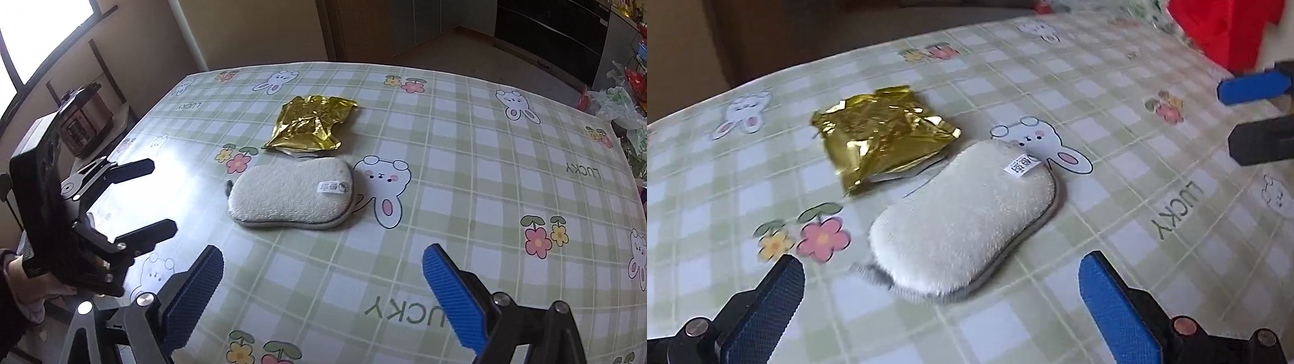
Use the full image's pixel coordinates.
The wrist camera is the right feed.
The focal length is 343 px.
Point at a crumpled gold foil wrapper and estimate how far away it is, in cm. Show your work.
Position in the image: (882, 138)
Edge pixels: (828, 156), (932, 111)
Apparent span = √((932 - 828)² + (156 - 111)²) = 113 px
Physical span ≈ 10.5 cm
Depth = focal length · physical span / apparent span = 343 · 10.5 / 113 = 31.9 cm
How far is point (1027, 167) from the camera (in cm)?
26.0
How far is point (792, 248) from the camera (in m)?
0.234
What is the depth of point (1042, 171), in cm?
26.2
